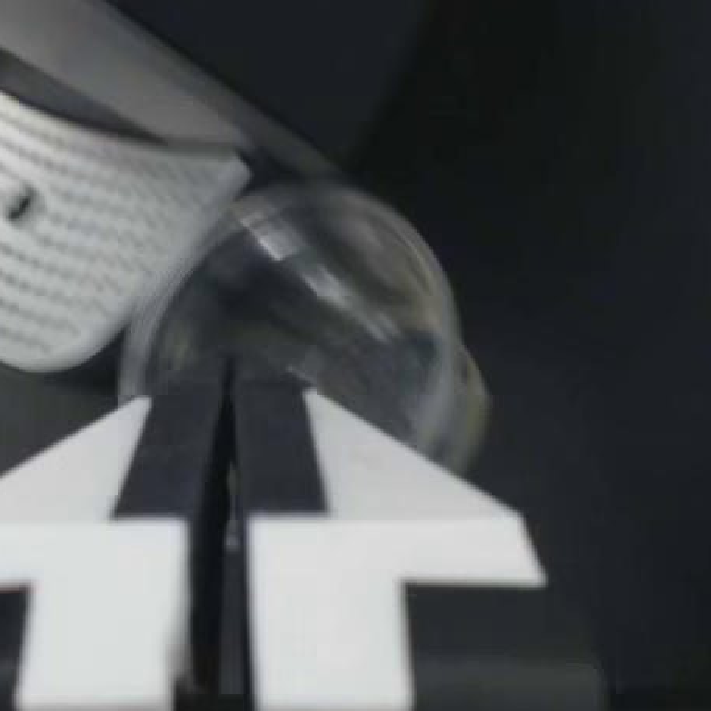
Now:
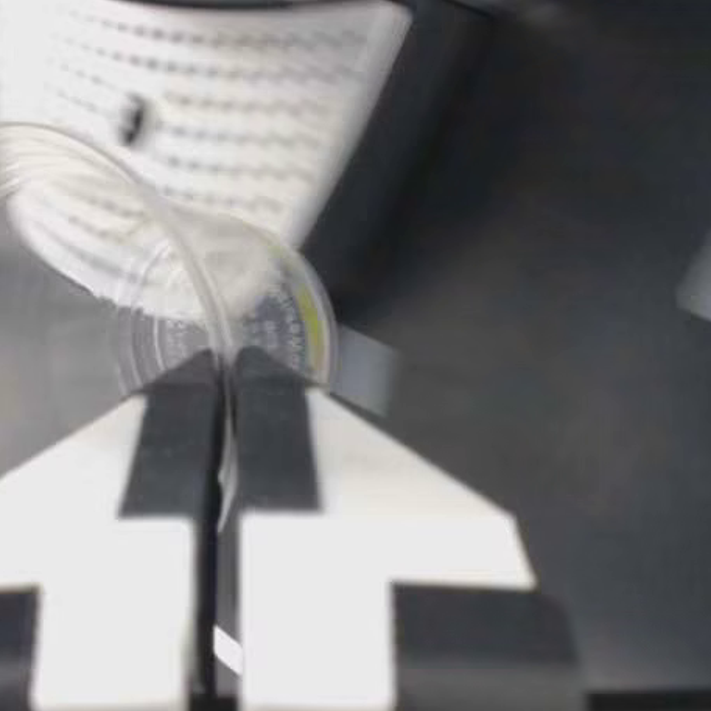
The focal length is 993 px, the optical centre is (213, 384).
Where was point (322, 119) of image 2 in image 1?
[170, 231]
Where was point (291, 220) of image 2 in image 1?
[131, 304]
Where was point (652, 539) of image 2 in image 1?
hidden
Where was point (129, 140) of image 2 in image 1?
[13, 217]
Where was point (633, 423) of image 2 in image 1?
hidden
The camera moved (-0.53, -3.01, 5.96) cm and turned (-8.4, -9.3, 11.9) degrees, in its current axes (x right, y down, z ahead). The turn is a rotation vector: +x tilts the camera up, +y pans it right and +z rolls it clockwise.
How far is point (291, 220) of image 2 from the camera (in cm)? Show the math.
In image 1: (131, 304)
Lens distortion: small
Without the rotation = (131, 304) rotated by (8.4, 9.3, -11.9) degrees = (261, 158)
Parallax in y = 158 - 220 = -62 px
Pixels from centre = 158 - 384 = -226 px
Depth = (focal length × move down - pixels from centre × move ahead) / parallax = (993 × (-3.01) - (-226) × 5.96) / (-62) = (-2988.93 - (-1346.96)) / (-62) = -1641.97 / (-62) = 26.5 cm
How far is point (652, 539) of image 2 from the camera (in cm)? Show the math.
In image 1: hidden, so can't triangulate
Depth ≈ 22.8 cm
